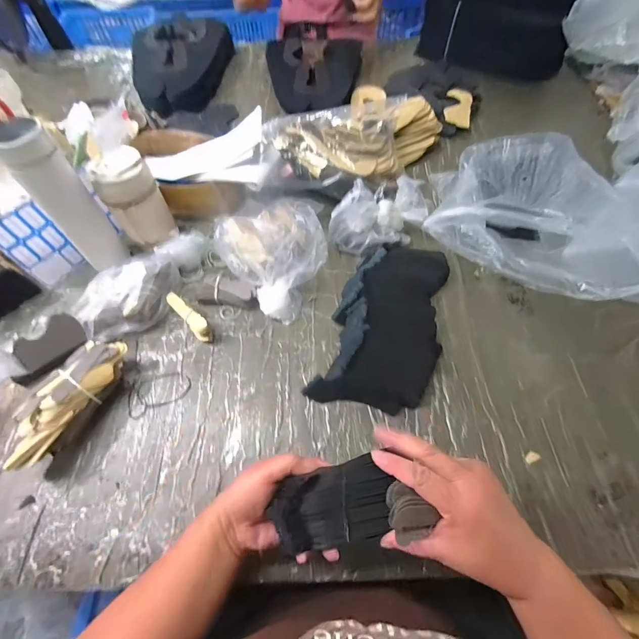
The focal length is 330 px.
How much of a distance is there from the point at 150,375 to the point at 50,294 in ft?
0.822

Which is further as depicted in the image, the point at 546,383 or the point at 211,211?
the point at 211,211

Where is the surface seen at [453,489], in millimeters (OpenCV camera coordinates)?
(107, 135, 265)

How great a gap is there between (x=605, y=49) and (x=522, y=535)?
891mm

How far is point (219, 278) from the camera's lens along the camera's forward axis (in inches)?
20.89

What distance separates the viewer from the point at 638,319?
19.21 inches

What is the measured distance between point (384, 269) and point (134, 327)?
1.264 feet

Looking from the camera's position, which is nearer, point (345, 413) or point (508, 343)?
point (345, 413)

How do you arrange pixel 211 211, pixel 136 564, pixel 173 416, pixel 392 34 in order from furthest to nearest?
pixel 392 34 > pixel 211 211 > pixel 173 416 > pixel 136 564

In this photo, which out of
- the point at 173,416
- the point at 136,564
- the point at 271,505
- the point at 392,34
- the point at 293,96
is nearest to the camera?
the point at 271,505

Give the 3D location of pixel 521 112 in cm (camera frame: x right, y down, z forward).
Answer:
(57.2, -58.5, 94.4)

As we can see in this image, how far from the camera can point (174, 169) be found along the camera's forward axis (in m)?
0.577

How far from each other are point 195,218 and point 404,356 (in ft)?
1.474

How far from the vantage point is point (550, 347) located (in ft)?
1.579

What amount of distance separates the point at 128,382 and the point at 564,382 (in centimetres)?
60.7

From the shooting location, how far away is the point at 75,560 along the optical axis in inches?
14.45

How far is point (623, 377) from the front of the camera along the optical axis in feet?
1.484

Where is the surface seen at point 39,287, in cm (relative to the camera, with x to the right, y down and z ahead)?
(-45.8, -5.2, 54.5)

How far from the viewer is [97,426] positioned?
443mm

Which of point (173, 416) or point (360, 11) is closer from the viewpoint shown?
point (173, 416)

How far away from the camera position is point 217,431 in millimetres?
438

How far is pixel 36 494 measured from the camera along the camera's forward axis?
40.0cm

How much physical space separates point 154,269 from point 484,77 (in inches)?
42.51
